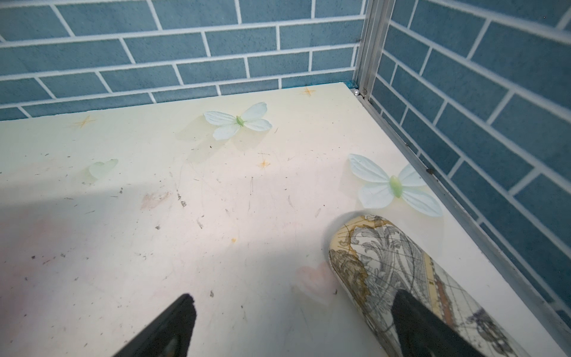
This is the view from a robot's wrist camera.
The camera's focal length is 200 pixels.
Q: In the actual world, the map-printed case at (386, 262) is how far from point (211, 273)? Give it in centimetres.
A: 14.1 centimeters
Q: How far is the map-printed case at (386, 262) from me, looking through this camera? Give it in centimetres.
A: 14.4 centimeters
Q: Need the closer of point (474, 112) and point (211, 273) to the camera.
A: Point (211, 273)
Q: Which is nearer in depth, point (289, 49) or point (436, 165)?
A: Point (436, 165)
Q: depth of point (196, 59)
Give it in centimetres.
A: 35.9 centimeters
